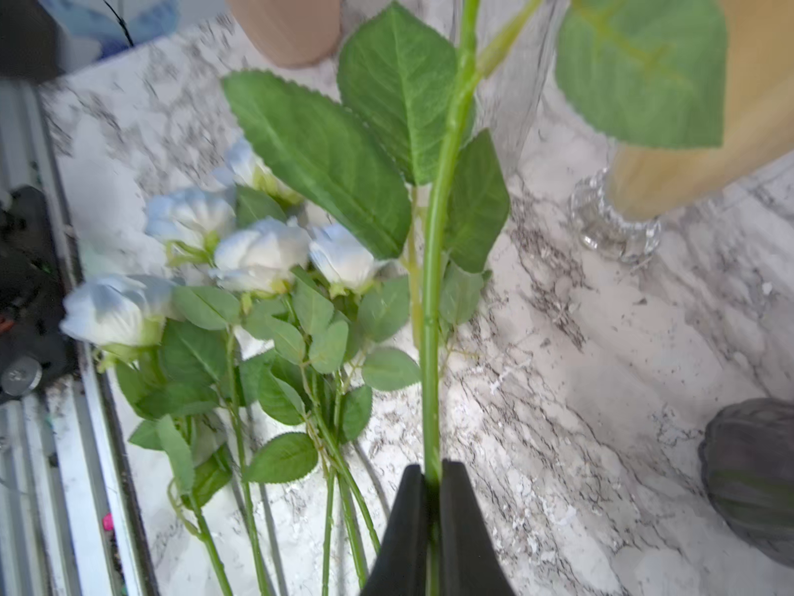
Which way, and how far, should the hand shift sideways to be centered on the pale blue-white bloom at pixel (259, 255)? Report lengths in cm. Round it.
It's 13 cm left.

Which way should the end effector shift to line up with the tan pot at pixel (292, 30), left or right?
Confirmed: left.

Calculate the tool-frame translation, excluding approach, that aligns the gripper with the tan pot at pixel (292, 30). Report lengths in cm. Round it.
Move 14 cm left and 16 cm up.

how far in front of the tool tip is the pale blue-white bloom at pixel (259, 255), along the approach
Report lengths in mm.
Still 174 mm.

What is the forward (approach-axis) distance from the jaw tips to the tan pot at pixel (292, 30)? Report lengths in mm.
341 mm or so.

